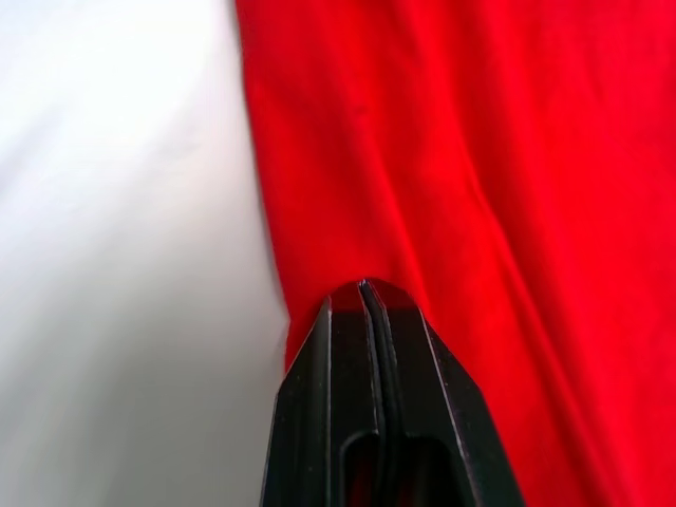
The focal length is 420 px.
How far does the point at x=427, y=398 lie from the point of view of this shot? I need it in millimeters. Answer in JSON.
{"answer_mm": 58}
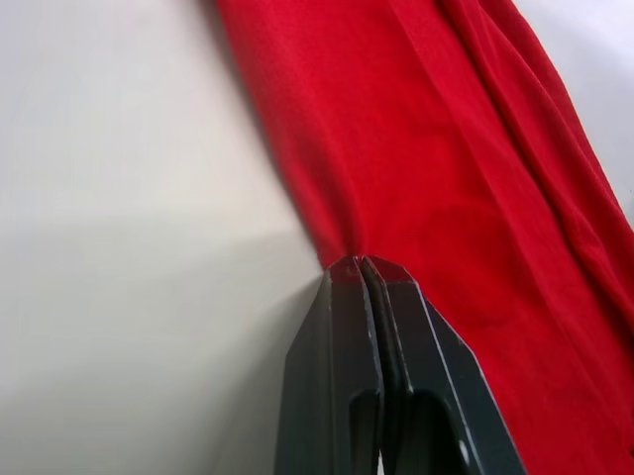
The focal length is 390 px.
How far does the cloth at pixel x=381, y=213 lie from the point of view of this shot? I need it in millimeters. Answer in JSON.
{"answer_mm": 106}
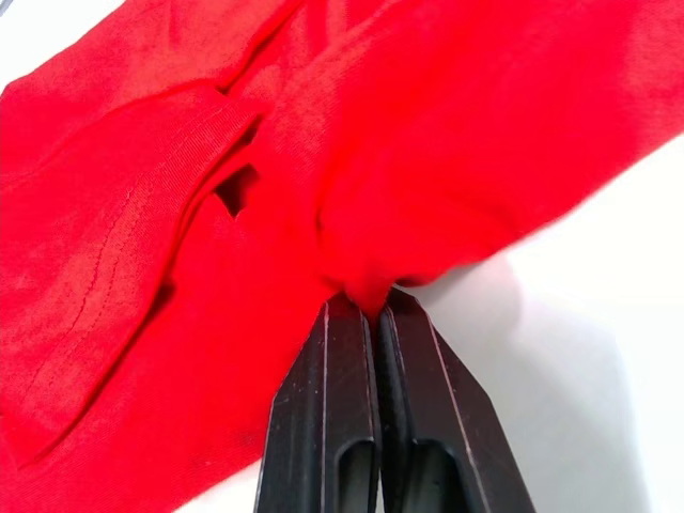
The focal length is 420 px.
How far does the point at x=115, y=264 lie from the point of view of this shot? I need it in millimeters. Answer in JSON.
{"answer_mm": 123}
